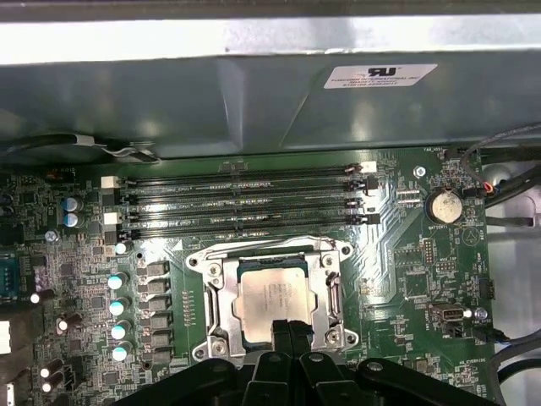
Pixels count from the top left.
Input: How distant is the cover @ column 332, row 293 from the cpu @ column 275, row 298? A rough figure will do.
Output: ~4 centimetres
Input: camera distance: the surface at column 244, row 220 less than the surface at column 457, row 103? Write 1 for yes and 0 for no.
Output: 0
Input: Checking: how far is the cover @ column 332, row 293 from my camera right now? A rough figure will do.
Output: ~20 centimetres
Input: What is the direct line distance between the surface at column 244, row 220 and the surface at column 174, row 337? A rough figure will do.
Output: ~8 centimetres
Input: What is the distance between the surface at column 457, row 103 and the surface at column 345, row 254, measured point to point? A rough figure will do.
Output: ~11 centimetres
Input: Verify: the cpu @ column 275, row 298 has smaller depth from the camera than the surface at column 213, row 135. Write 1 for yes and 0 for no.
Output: 0
